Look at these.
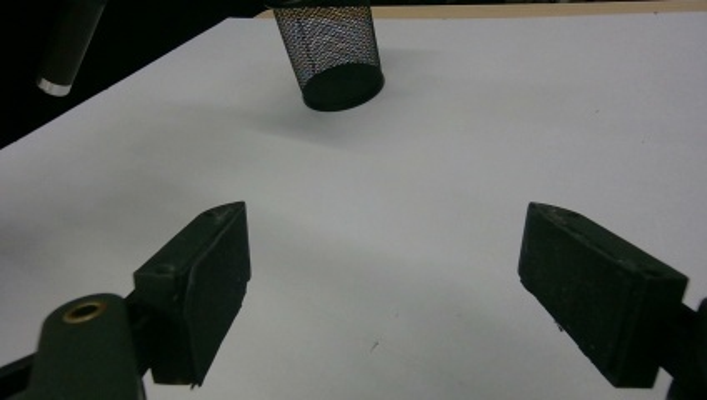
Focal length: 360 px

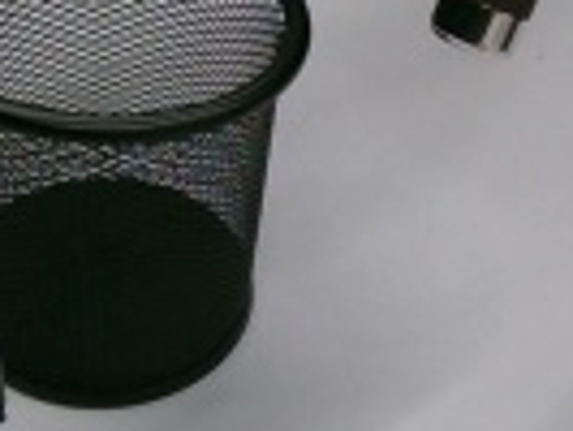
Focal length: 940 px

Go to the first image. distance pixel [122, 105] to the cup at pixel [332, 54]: 315 mm.
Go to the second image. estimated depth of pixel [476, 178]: 336 mm.
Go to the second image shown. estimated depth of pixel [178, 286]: 231 mm.
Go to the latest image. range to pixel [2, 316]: 236 mm.
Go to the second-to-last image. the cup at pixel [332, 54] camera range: 299 mm.
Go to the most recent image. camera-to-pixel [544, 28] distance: 417 mm.
